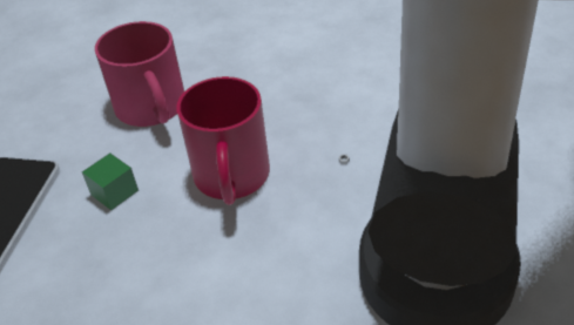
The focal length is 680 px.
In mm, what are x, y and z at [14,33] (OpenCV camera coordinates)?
(-334, -160, 867)

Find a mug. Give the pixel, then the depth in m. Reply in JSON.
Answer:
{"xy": [141, 76], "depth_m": 0.683}

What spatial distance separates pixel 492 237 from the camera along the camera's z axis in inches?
17.22

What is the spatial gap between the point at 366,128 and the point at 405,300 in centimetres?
23.4

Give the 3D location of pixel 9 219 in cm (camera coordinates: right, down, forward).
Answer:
(-24.7, 5.1, 64.1)

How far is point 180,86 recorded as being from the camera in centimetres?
73.0

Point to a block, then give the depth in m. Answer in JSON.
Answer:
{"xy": [110, 181], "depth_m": 0.632}

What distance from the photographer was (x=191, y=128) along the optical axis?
592mm

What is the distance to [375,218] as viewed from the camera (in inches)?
17.91

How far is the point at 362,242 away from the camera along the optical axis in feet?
1.84

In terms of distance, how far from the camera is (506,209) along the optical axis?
43.1cm

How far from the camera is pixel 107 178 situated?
635mm

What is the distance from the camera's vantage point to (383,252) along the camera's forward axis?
47.9cm
